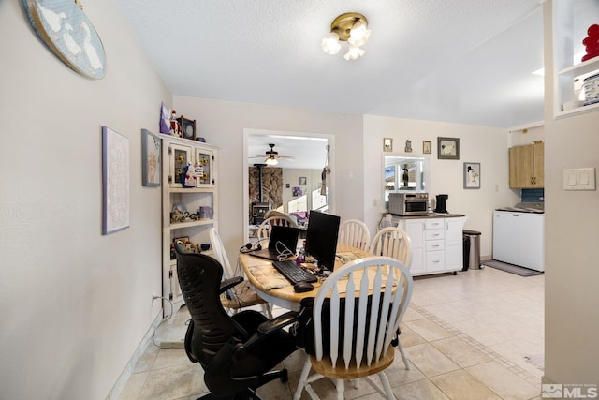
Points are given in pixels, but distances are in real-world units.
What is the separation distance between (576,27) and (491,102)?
1.61 metres

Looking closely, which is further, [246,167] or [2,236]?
[246,167]

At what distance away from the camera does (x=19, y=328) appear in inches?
31.2

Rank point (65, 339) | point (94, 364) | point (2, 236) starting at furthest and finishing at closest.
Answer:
point (94, 364) > point (65, 339) > point (2, 236)

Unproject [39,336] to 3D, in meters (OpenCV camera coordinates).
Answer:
(-0.94, 0.50, 0.89)

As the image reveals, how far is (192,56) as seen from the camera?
208 cm

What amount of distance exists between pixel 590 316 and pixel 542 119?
429 cm

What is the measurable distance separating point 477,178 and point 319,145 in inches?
127

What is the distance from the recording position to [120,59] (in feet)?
5.05

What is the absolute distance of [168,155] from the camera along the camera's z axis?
95.3 inches

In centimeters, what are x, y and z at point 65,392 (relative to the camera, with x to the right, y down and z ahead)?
(-98, 80, 102)

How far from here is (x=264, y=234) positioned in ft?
9.79

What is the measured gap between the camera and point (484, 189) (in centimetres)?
450

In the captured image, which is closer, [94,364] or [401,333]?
[94,364]

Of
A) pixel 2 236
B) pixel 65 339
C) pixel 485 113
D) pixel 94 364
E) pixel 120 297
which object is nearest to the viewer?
pixel 2 236

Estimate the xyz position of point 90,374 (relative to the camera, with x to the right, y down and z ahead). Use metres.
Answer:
(-1.04, 0.86, 1.21)

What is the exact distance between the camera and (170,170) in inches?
96.7

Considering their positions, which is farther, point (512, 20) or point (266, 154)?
point (266, 154)

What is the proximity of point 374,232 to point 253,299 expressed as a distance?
2579 millimetres

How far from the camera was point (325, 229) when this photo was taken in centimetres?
157

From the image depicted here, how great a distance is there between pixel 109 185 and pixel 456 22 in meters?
2.40

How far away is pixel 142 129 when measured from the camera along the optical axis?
1.91m

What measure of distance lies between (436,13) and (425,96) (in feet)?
5.43
